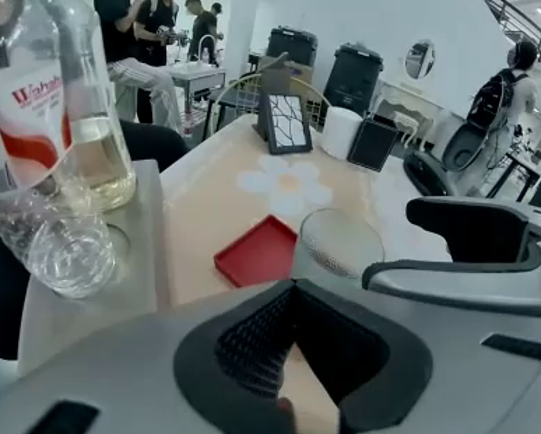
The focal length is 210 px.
How far is the surface at (322, 217) from me, looking through this camera? Roughly is fine.

0.2 metres

From where the camera sits, does the surface at (176, 261) lie nearer than the surface at (462, 98)? Reply YES or NO.

YES

Depth-wise, which is further back, the surface at (460, 185) or the surface at (334, 46)?

the surface at (334, 46)

how far away is the surface at (470, 91) from the camera in this shot
Roughly is fine.

1.7 metres

Find the real distance, not the image one, between the surface at (460, 185) and the surface at (361, 105). Roughly is fine.

1.3 metres

